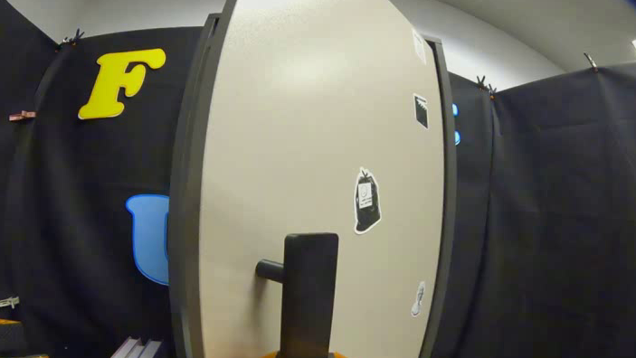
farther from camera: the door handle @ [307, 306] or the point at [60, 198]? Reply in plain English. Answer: Depth comparison of the door handle @ [307, 306] and the point at [60, 198]: the farther is the point at [60, 198].
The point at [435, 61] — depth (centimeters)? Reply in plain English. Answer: The distance from the camera to the point at [435, 61] is 42.6 centimeters.
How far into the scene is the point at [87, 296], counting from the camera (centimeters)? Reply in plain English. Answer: The point at [87, 296] sits 68.1 centimeters from the camera.
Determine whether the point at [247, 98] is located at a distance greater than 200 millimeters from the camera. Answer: No
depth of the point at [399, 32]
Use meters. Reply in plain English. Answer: Measured from the camera, the point at [399, 32] is 0.326 meters away.
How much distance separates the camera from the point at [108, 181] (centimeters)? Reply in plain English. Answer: In this image, the depth of the point at [108, 181] is roughly 77.3 centimeters.
